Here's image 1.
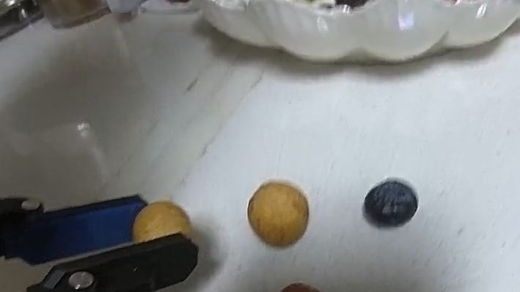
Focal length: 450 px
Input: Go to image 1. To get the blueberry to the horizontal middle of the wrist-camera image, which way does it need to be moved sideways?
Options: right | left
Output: left
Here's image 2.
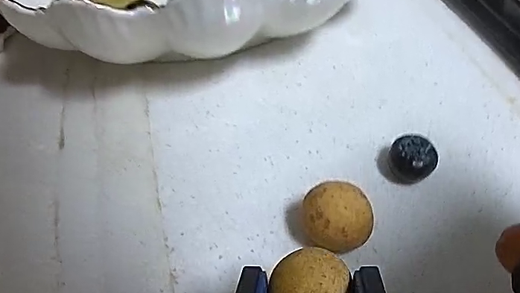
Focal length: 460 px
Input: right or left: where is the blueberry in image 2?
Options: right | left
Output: right
